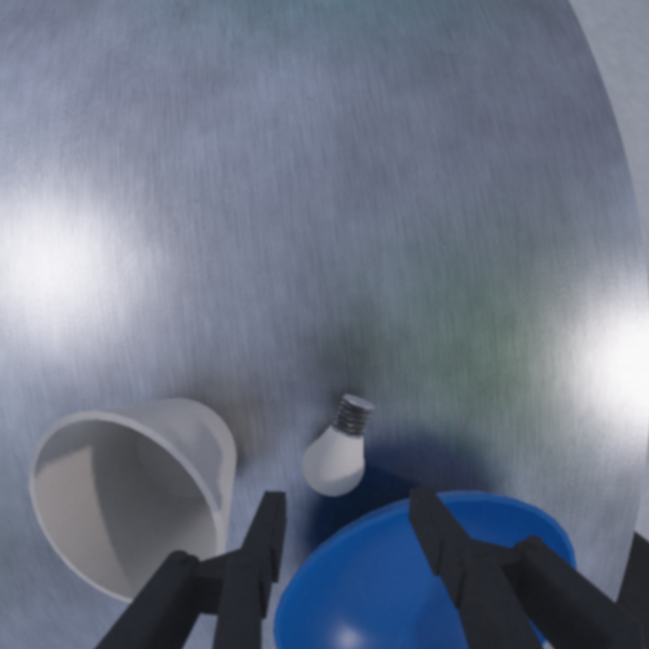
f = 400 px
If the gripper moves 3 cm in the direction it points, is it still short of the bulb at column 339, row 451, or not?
yes
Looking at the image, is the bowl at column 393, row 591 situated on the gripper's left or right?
right
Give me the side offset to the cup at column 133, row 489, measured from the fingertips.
left by 11.1 cm
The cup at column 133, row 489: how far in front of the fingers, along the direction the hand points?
6.7 cm
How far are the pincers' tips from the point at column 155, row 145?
21.2 cm
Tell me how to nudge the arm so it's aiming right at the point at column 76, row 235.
left by 15.5 cm / up by 11.3 cm
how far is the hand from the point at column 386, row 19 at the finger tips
26.5 cm
